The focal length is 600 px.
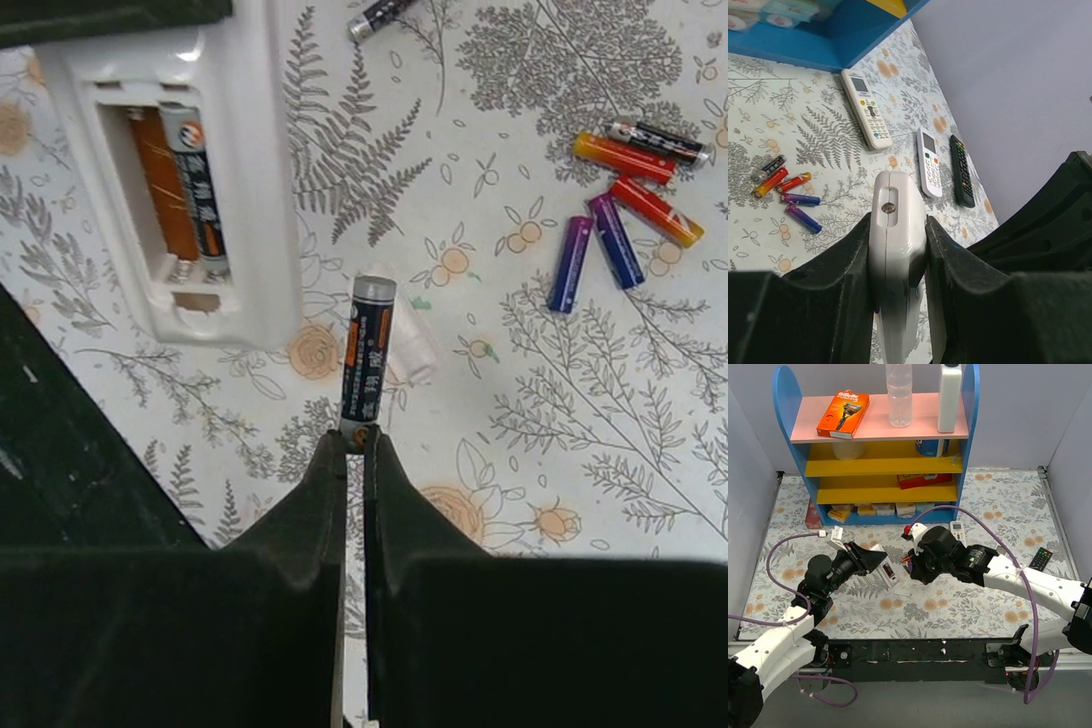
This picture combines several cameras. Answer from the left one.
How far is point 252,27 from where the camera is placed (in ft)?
0.36

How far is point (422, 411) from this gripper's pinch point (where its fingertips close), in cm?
14.5

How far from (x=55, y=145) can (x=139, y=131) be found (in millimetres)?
239

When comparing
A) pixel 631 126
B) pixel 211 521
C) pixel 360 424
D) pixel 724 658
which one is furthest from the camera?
pixel 211 521

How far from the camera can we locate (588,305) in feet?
0.89

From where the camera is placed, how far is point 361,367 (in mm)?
139

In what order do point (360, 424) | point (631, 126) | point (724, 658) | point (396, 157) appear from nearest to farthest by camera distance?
point (724, 658), point (360, 424), point (631, 126), point (396, 157)

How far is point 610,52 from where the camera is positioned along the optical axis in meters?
0.26

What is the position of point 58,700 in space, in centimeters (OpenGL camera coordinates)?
(-1.6, -1.7, -3.0)

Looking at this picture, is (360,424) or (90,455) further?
(90,455)

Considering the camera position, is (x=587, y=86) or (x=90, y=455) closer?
(x=587, y=86)

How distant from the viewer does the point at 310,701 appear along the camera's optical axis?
0.06 m

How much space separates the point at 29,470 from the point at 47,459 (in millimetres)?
15

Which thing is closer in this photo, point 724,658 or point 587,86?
point 724,658

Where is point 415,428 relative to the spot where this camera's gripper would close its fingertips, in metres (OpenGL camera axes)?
(0.026, -0.011, -0.143)

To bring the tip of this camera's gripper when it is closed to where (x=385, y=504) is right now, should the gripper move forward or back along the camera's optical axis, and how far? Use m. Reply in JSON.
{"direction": "back", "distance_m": 0.052}

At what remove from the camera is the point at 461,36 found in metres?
0.28

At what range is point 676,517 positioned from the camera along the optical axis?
0.27 meters

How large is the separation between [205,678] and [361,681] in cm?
31.5

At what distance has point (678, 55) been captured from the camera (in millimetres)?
257

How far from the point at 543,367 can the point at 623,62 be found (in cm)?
13.9

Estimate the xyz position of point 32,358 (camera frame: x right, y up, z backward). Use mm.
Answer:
(-190, 3, -339)

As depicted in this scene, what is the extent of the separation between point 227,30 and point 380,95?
19.2 centimetres

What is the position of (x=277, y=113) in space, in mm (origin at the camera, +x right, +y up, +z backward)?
(-18, 53, -126)

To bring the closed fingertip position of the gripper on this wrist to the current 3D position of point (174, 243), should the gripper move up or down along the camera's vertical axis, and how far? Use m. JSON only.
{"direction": "up", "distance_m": 0.051}

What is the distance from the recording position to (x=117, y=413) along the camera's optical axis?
32.6cm

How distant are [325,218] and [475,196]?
2.88 inches
